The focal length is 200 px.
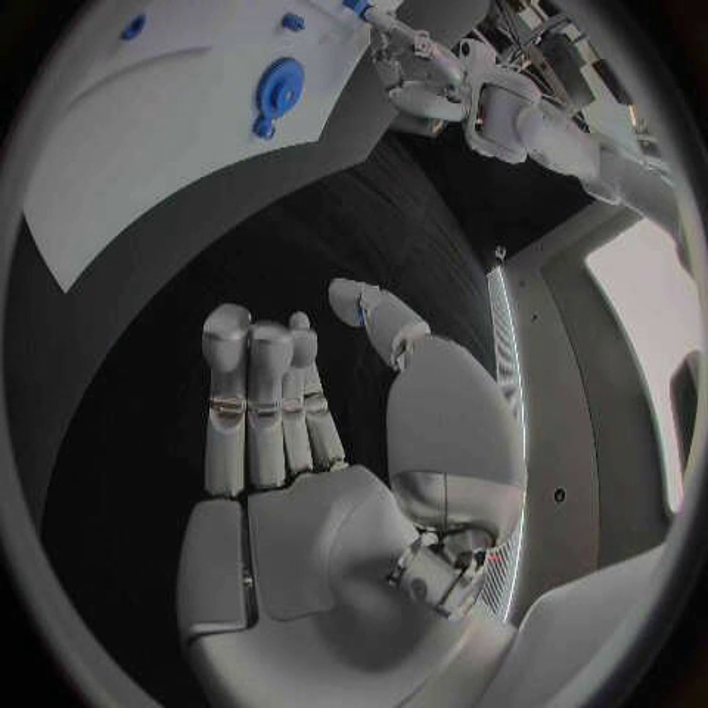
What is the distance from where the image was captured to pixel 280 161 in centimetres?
26.6

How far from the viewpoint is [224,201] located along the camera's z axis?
22.0 centimetres

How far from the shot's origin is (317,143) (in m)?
0.312

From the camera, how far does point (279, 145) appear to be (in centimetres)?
22.2

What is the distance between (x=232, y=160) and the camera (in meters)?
0.168

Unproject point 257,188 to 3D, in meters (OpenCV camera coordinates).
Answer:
(-0.151, -0.220, 0.267)

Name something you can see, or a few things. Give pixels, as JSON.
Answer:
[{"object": "board", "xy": [133, 164]}]

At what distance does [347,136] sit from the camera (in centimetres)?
37.8

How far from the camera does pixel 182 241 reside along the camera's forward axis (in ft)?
0.619

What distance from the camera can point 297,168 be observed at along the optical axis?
328 millimetres
